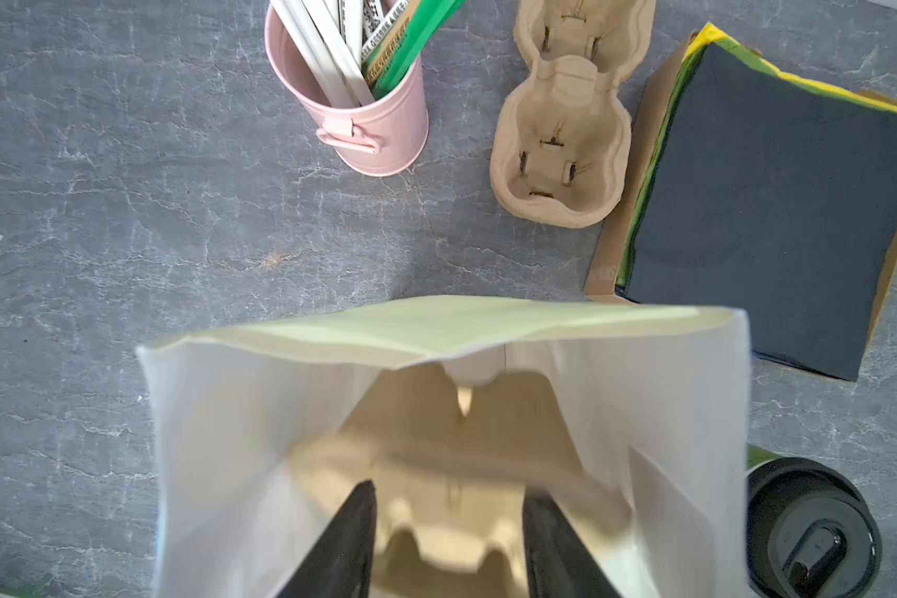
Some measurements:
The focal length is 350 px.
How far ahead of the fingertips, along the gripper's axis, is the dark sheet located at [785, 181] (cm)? Approx. 22.9cm.
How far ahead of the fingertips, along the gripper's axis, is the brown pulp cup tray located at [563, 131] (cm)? Approx. 27.1cm.
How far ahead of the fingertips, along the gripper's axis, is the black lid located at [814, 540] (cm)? Approx. 6.7cm.
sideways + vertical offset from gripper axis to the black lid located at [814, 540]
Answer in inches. The alignment correction needed for the black lid located at [814, 540] in the end effector's frame is 8.9in right and 5.3in down.
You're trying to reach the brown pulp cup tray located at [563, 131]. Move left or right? Pretty sure it's right.
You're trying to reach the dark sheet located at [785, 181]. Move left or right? That's right.
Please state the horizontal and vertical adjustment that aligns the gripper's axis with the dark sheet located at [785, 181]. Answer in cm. It's 27.4cm right and 4.1cm up in the gripper's frame.
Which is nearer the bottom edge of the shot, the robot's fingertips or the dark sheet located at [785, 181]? The robot's fingertips are closer to the bottom edge than the dark sheet located at [785, 181].
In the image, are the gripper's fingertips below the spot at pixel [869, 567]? No.
